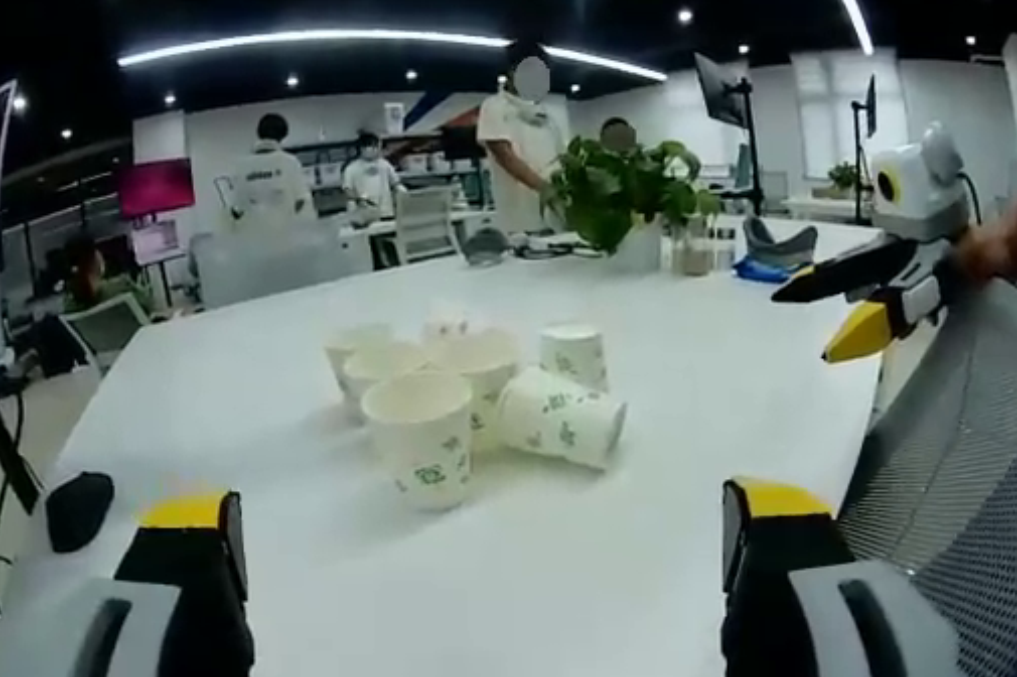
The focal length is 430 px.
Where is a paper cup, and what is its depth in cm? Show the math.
Position in the image: (425, 460)
Opposite edges: (373, 440), (470, 440)
Size in the image = 470 − 373 = 97 px
Actual size ≈ 6.3 cm
Depth = focal length × actual size ÷ size in the image = 430 × 6.3 ÷ 97 = 27.9 cm
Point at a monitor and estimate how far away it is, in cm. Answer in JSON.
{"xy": [154, 188], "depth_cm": 268.2}
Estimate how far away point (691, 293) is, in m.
0.71
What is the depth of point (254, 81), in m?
4.31
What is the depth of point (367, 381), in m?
0.31
